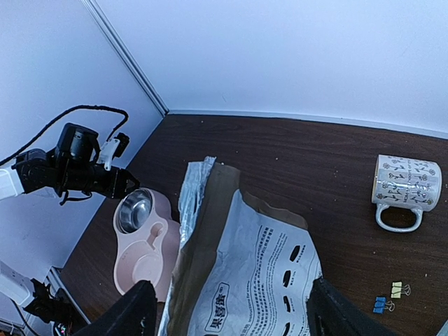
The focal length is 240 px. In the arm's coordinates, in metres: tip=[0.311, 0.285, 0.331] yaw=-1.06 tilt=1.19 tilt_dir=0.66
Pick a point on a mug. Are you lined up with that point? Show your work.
Mug: pixel (407, 183)
Spot straight below the gripper: (284, 318)
Error right in the picture ≈ 0.215 m
Error up in the picture ≈ 0.160 m
Picture right, in the arm's axes = (cos(yaw), sin(yaw)) = (cos(-1.06), sin(-1.06)) = (0.489, -0.872)
Picture up, in the arm's axes = (-sin(yaw), cos(yaw)) = (0.872, 0.489)
Move = error right * picture right + error up * picture up = 0.215 * (0.489, -0.872) + 0.160 * (0.872, 0.489) = (0.245, -0.109) m
New position = tip + move = (0.311, 0.285) + (0.245, -0.109) = (0.556, 0.176) m
Distance to move = sqrt(0.245^2 + (-0.109)^2) = 0.268 m
Lined up (within 0.02 m)? 0.268 >= 0.02, so no
